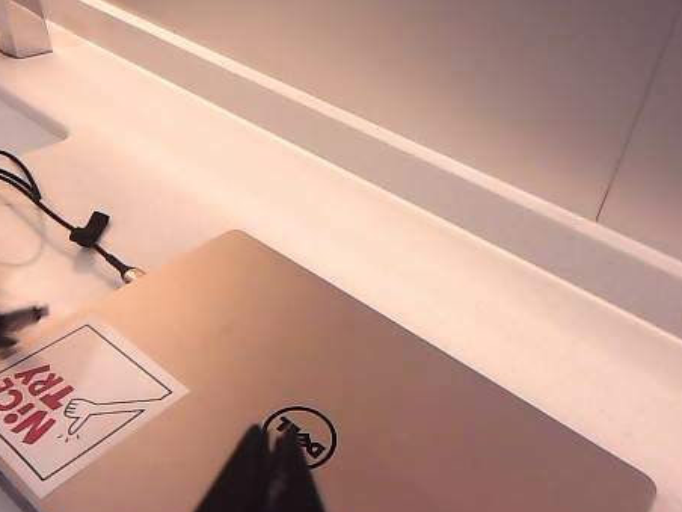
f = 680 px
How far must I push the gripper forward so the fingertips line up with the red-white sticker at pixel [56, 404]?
18.5 cm
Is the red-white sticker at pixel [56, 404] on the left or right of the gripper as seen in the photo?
left
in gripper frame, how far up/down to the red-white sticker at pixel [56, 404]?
down 20.4 cm
